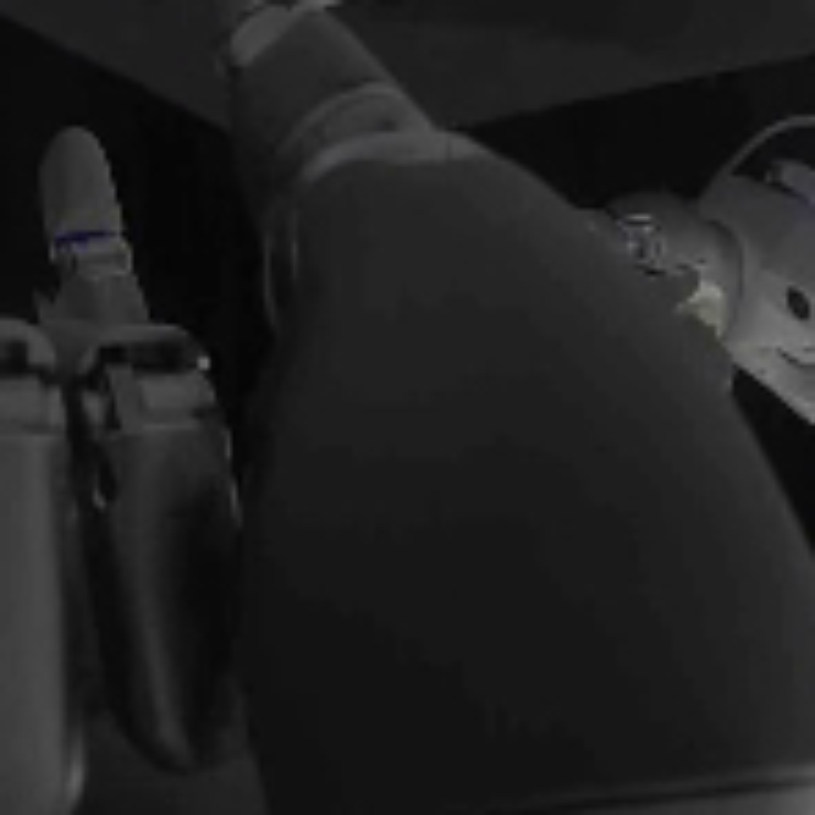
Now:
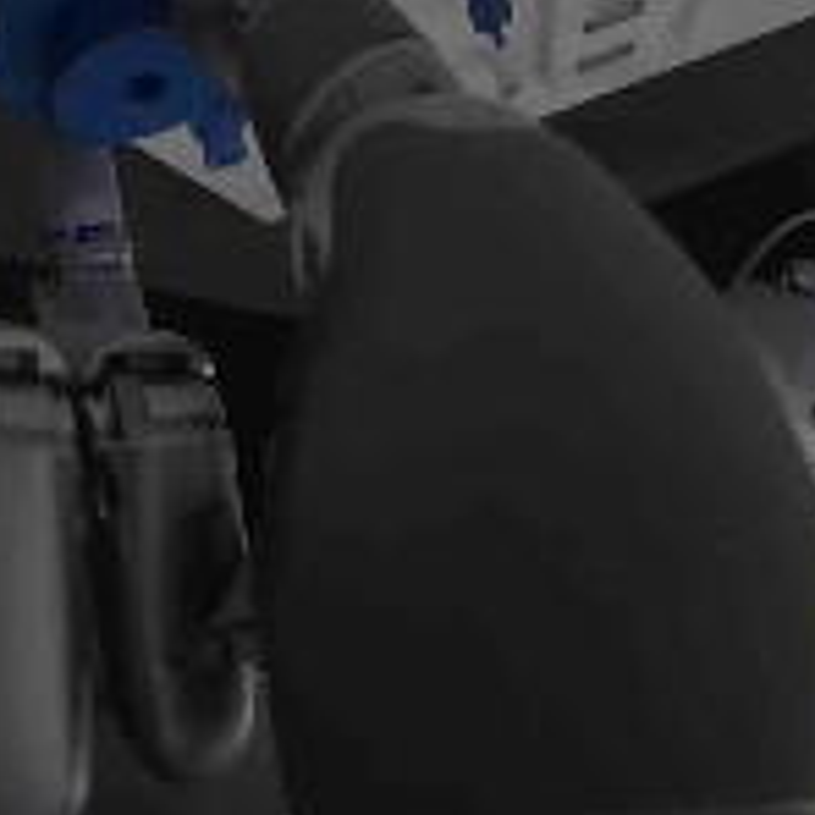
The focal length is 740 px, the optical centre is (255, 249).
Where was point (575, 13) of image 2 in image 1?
out of view
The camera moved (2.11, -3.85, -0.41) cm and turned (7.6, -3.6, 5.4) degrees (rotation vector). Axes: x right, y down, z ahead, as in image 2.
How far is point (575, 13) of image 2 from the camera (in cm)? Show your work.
Match in image 1: out of view, so can't triangulate
Estimated depth ≈ 24.7 cm
